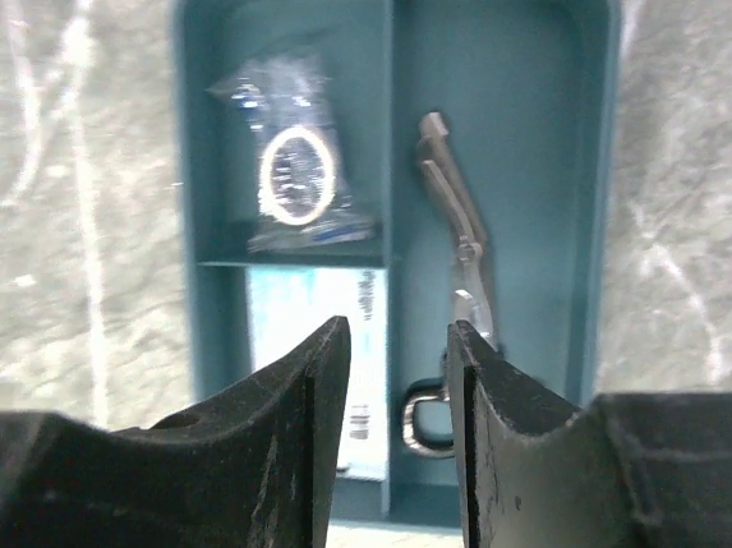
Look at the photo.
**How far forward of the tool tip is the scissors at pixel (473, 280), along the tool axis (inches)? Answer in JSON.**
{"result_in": 1.8}

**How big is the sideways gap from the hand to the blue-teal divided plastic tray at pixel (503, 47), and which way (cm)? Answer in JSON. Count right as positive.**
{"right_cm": 3.6}

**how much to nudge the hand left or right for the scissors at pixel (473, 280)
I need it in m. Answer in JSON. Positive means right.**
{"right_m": 0.026}

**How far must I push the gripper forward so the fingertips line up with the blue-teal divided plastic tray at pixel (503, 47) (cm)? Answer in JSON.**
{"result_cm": 10.6}

